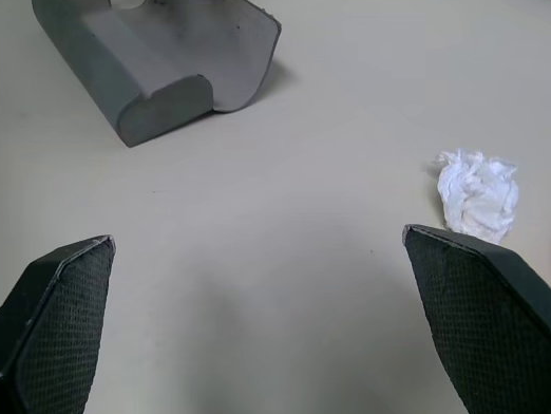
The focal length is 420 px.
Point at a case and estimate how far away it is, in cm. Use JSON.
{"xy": [153, 55], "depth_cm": 30.1}
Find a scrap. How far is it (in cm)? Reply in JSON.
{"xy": [479, 191], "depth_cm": 20.5}
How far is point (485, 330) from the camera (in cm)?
7.0
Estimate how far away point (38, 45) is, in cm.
30.1
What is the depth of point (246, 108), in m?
0.266
